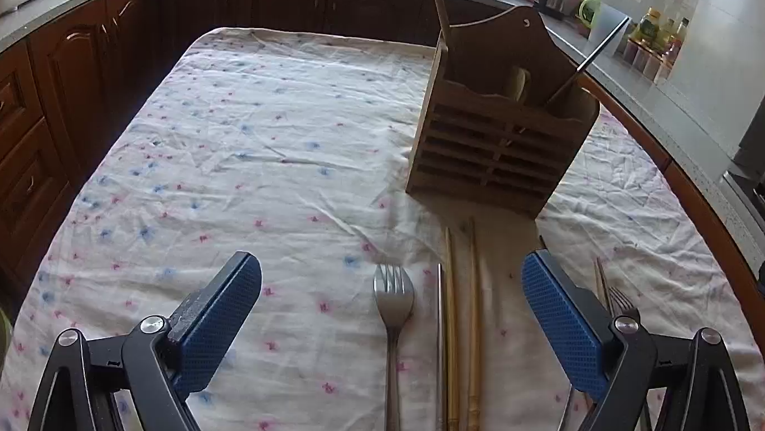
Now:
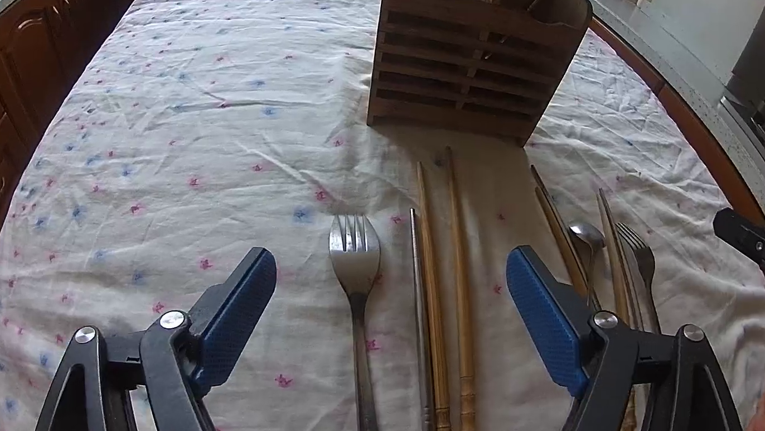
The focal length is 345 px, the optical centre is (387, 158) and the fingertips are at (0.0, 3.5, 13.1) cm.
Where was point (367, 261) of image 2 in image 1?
[403, 301]
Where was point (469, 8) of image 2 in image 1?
[499, 105]
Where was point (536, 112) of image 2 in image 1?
[547, 191]
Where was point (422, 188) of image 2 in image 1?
[448, 248]
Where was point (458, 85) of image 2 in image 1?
[485, 166]
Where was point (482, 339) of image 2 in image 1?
[488, 370]
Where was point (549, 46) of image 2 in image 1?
[561, 137]
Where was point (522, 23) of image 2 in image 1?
[540, 118]
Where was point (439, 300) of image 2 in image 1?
[456, 337]
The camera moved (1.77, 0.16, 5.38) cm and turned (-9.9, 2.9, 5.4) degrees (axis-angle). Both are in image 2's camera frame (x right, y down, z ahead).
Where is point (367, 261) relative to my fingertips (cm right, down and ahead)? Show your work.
Match in image 1: (403, 301)
Lens distortion: too large to triangulate
Estimated depth ≈ 18.2 cm
Right of the camera ≈ -1.1 cm
Down from the camera ≈ 5.6 cm
Offset = (right, down, depth) - fingertips = (-1.1, 5.6, 18.2) - (0.0, 3.5, 13.1) = (-1.1, 2.1, 5.1) cm
Between the fingers? no
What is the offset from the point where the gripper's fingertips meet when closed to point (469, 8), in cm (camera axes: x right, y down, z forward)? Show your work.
Match in image 1: (499, 105)
Lens distortion: too large to triangulate
Estimated depth ≈ 20.1 cm
Right of the camera ≈ 5.2 cm
Down from the camera ≈ -9.6 cm
Offset = (right, down, depth) - fingertips = (5.2, -9.6, 20.1) - (0.0, 3.5, 13.1) = (5.2, -13.1, 7.0) cm
Between the fingers? no
